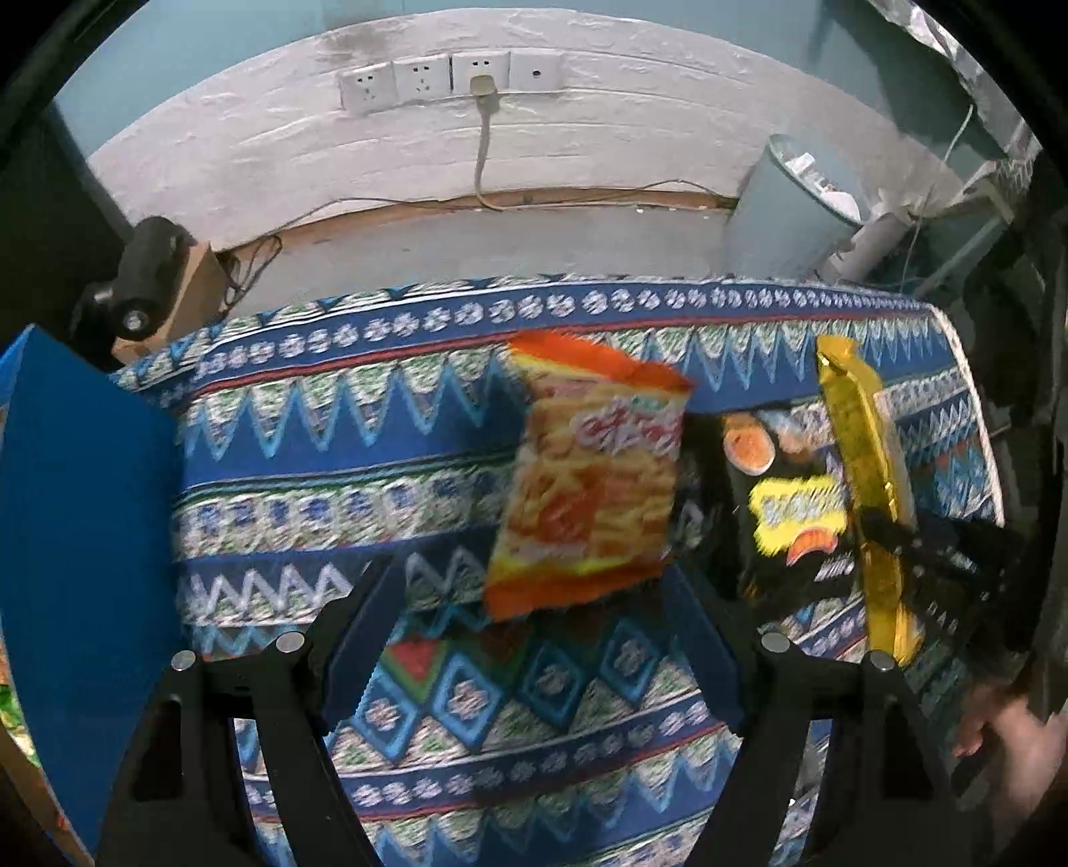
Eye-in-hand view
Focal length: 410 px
[request] For the black bag @ x=788, y=507 and the grey waste bin, which is farther from the camera?
[reply] the grey waste bin
[request] How long is it, the orange chip bag @ x=595, y=487? (in centimetres)
[reply] approx. 9.6 cm
